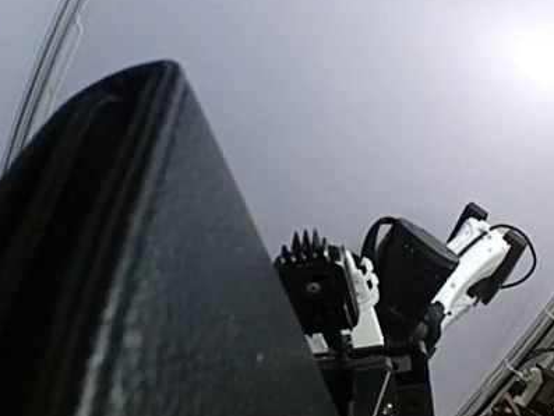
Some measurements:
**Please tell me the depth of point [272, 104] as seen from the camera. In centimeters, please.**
74.7 centimetres.

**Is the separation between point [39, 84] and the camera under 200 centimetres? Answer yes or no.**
Yes.

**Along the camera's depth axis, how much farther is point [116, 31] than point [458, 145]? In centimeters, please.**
10.5 centimetres.

